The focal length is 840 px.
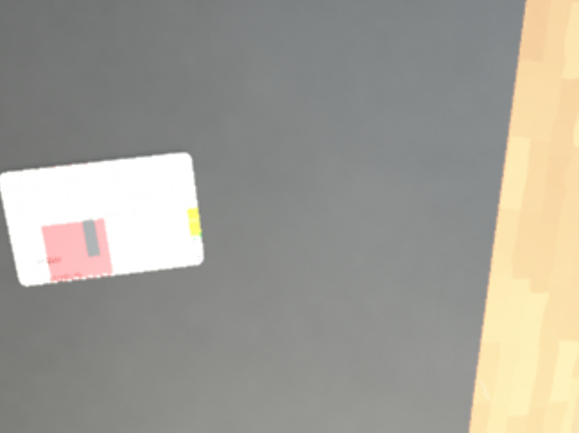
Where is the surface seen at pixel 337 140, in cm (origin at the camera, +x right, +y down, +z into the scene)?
(2.3, -3.5, 39.8)

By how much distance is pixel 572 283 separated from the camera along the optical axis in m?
0.437

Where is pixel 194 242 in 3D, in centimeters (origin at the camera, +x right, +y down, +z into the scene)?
(-4.5, 1.2, 40.1)

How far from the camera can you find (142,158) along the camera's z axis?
1.268ft

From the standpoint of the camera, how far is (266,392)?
0.429 m

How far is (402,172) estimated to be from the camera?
407 mm

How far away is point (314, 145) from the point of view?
15.64 inches

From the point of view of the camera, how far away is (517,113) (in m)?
0.407

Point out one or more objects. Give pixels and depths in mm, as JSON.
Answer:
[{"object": "card", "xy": [103, 219], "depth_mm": 392}]

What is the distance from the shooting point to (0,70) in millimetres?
368

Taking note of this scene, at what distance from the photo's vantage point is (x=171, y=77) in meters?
0.379

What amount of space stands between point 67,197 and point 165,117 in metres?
0.058
